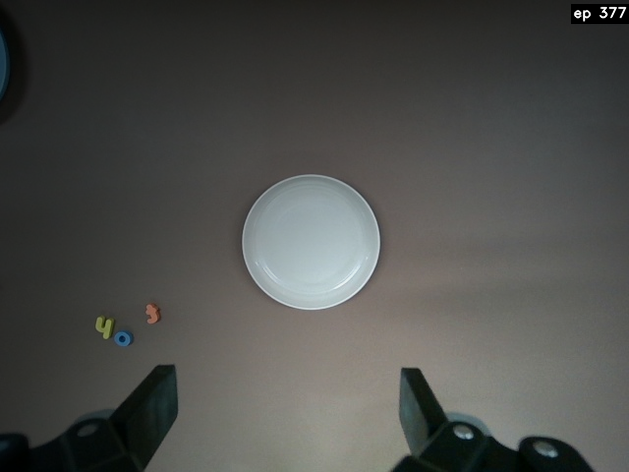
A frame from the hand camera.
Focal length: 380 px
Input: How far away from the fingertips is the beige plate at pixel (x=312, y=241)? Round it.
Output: 16 inches
